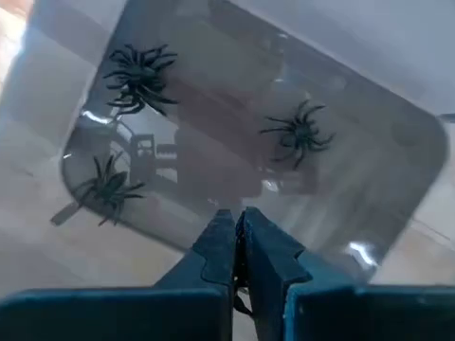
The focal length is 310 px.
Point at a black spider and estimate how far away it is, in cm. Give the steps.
Location: (143, 64)
Edges: (140, 51), (140, 110)
Span in the image = 110 - 51 = 59 px
True span: about 2.7 cm
Distance = focal length * true span / span in the image = 310 * 2.7 / 59 = 14.2 cm
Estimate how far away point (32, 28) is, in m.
0.141
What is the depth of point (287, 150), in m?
0.155
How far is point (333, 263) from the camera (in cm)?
16.8
